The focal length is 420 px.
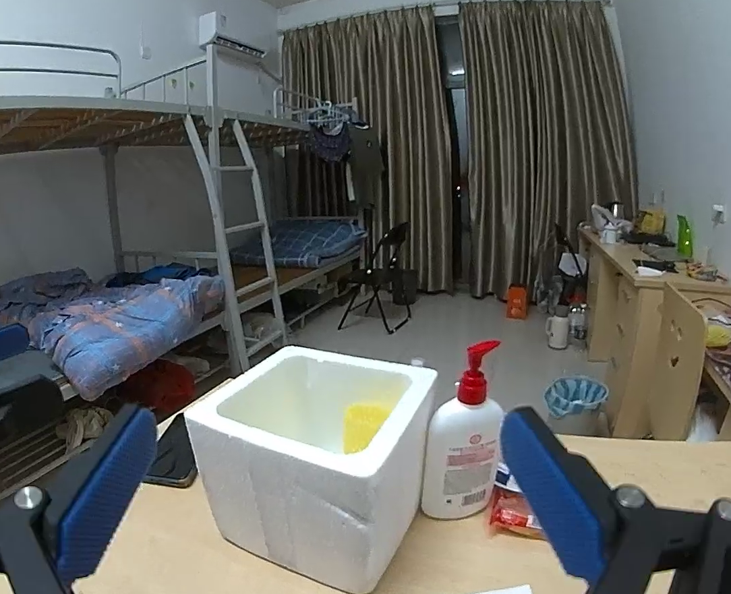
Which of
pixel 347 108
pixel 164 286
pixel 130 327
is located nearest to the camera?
pixel 130 327

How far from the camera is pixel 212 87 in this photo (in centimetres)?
176.9

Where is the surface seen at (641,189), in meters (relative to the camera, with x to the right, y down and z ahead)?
(2.269, -0.844, 2.740)

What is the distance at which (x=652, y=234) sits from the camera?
2.19 metres

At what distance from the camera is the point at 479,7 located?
2935 mm

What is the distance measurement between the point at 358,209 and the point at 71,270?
2418mm

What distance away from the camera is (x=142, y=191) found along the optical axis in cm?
249.4

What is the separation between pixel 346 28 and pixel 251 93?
1.14 metres

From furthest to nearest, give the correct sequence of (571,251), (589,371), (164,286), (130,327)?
1. (571,251)
2. (589,371)
3. (164,286)
4. (130,327)

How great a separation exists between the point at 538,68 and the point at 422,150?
4.333 ft

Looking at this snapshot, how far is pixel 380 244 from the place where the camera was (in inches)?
107.83

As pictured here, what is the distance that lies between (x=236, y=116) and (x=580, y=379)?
2.11 meters

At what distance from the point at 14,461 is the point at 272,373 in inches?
62.99

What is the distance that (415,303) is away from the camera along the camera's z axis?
3.62m

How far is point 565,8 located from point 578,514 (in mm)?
4043

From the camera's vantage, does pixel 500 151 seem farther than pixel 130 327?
Yes

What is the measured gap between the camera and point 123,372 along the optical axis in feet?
4.22

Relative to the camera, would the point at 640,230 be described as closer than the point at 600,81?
Yes

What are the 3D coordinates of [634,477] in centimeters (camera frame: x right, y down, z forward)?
(34.7, 22.7, 40.9)

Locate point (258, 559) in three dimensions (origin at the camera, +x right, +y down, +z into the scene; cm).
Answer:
(-9.9, 26.0, 33.9)

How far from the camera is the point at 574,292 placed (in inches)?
106.54

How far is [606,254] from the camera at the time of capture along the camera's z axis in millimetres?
1901

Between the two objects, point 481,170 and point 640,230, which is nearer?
point 640,230
